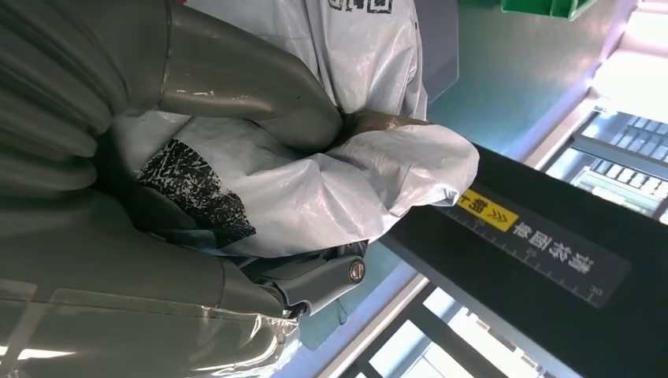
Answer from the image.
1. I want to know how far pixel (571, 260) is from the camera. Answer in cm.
26.1 cm.
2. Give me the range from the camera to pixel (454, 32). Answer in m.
0.451 m.
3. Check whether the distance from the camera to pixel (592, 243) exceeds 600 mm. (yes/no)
No.
